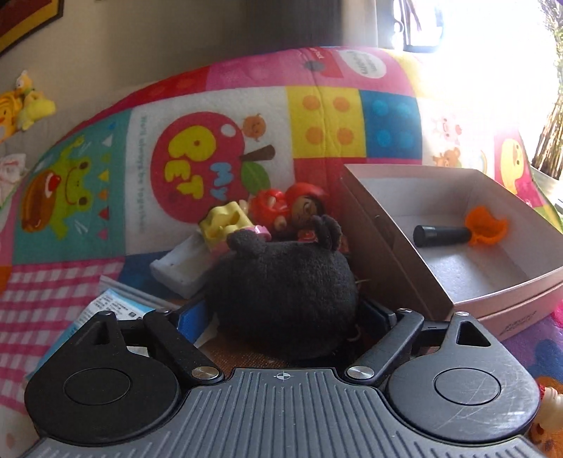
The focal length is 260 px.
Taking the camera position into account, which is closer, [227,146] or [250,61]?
[227,146]

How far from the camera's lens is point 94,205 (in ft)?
0.824

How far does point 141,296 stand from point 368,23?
69.9cm

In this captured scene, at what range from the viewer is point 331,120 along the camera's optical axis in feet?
1.007

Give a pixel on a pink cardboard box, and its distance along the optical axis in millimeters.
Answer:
[387,240], 170 millimeters

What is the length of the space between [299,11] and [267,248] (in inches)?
35.12

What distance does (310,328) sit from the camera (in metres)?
0.127

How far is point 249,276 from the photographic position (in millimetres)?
134

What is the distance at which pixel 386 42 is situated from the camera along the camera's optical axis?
509mm

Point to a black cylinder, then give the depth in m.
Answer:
[439, 235], 0.242 m

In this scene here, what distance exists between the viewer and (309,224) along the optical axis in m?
0.257

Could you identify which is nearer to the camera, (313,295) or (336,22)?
(313,295)

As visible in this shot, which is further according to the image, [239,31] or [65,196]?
[239,31]

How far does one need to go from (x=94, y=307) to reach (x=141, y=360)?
4.03 inches

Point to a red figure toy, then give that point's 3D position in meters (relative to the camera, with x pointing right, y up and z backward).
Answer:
[299,208], at (0.017, 0.024, -0.254)

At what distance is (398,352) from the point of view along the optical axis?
0.230 feet

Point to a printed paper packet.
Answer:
(112, 306)

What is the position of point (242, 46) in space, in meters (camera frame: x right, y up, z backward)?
(-0.168, 0.787, -0.903)

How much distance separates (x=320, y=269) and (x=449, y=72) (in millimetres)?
493

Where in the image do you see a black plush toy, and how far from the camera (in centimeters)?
(281,288), 13.1 centimeters

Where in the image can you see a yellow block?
(225, 220)

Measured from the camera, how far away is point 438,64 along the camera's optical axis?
359mm

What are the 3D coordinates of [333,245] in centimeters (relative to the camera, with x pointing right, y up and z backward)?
(2.7, -0.7, -13.6)
